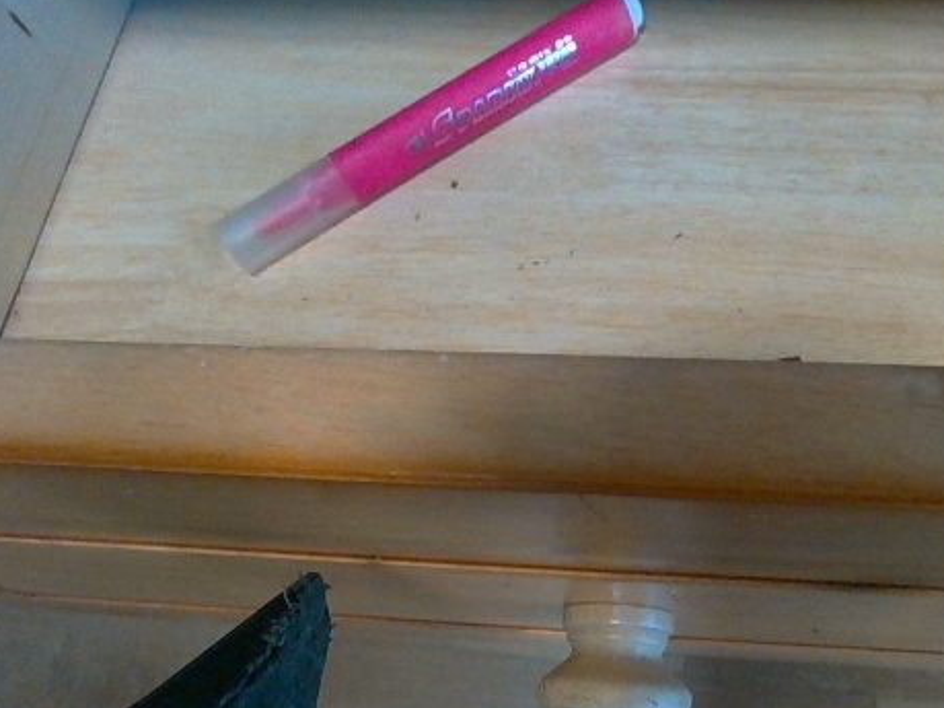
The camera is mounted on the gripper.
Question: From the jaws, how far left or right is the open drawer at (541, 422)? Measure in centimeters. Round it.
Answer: 1 cm to the left

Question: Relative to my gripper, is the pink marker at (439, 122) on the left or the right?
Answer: left

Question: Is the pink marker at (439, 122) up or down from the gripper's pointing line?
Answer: up

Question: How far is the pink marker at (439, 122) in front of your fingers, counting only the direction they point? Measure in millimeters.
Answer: approximately 148 mm

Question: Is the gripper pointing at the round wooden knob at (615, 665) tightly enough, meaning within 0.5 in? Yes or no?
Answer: no

